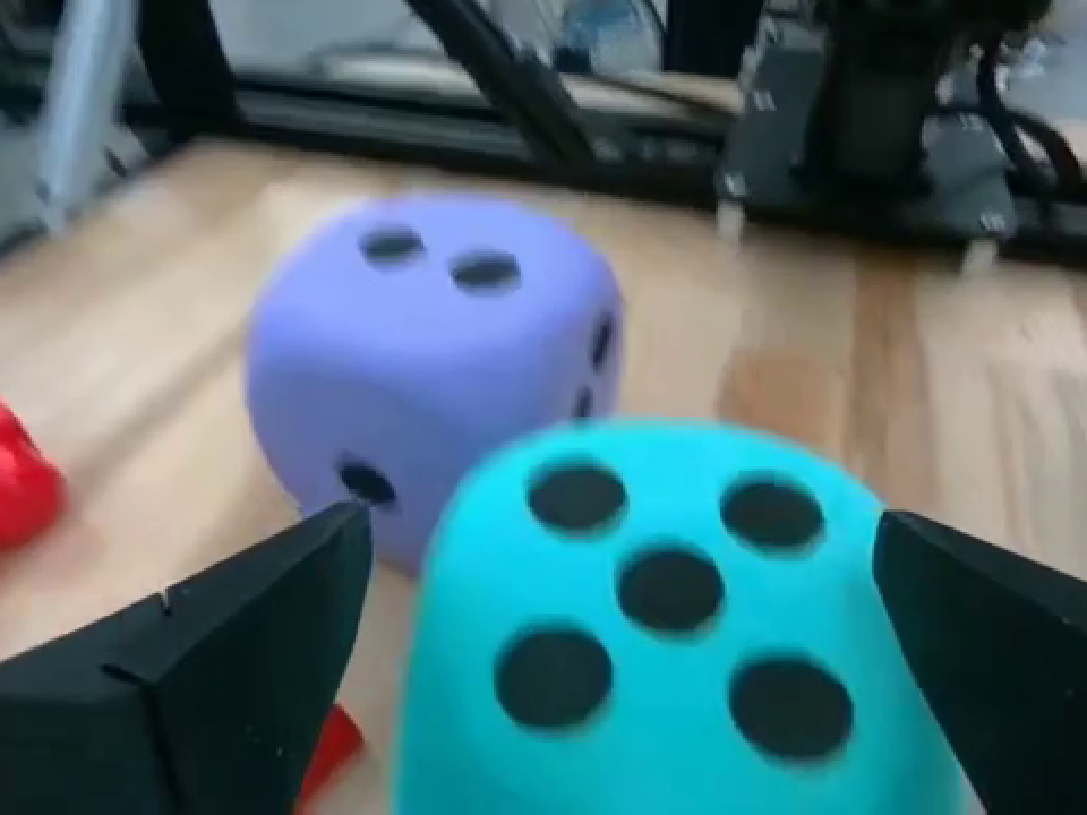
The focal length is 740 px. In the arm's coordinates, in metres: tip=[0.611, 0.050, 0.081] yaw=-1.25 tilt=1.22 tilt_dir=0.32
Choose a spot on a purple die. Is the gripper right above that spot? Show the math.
Purple die: at (438, 318)
Going straight down, the gripper lands at: (599, 788)
Error right in the image ≈ -0.039 m
Error up in the image ≈ 0.071 m
Image right, in the arm's axes = (cos(yaw), sin(yaw)) = (cos(-1.25), sin(-1.25)) = (0.315, -0.949)
Image up, in the arm's axes = (-sin(yaw), cos(yaw)) = (0.949, 0.315)
Move = error right × image right + error up × image up = -0.039 × (0.315, -0.949) + 0.071 × (0.949, 0.315) = (0.055, 0.059) m
Goal = tip + move = (0.611, 0.050) + (0.055, 0.059) = (0.666, 0.109) m
Distance to move = √(0.055² + 0.059²) = 0.081 m
Lined up (within 0.02 m)? 0.081 ≥ 0.02, so no
